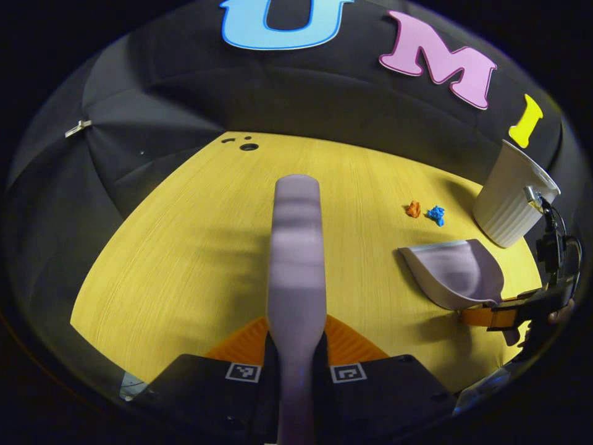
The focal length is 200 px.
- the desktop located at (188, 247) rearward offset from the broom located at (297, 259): 14.5 centimetres
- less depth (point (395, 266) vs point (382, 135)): Point (395, 266)
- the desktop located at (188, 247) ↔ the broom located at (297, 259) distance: 21.9 centimetres
